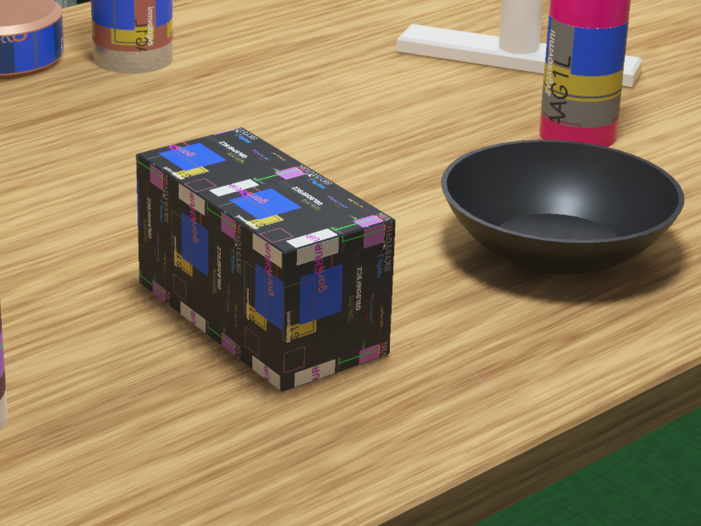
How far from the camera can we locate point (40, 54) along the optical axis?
1175mm

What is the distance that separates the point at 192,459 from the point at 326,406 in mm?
74

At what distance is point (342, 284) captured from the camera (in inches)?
33.04

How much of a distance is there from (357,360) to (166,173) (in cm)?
12.9

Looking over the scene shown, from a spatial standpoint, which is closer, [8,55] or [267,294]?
[267,294]

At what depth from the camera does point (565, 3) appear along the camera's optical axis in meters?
1.06

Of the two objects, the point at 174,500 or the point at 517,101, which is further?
the point at 517,101

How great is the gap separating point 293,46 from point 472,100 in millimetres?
145

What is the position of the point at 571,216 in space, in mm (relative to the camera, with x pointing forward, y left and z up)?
(1009, -121, 26)

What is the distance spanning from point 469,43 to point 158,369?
1.458 feet

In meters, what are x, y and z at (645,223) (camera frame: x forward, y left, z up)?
(0.980, -0.157, 0.021)

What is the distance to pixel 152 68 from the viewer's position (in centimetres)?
119.0

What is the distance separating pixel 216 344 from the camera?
88.0 centimetres

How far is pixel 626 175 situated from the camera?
1006 mm

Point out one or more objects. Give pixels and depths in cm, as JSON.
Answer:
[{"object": "box", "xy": [265, 256], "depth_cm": 82.3}]

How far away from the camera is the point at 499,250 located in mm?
937

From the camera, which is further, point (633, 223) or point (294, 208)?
point (633, 223)

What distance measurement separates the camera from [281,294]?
2.692 ft
